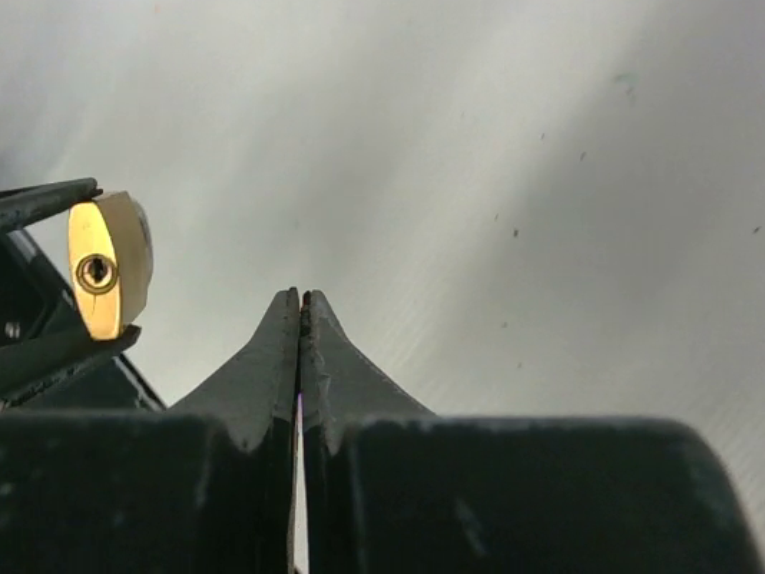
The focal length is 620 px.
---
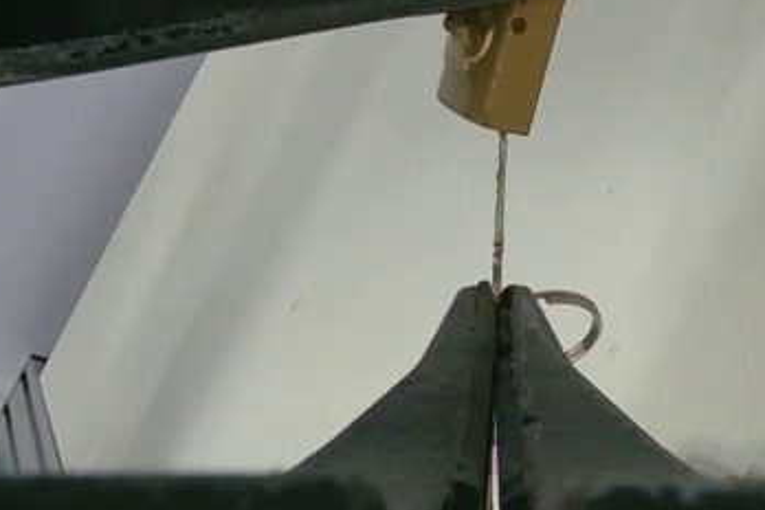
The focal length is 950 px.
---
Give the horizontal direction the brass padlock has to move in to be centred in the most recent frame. left
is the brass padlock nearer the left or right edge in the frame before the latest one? left
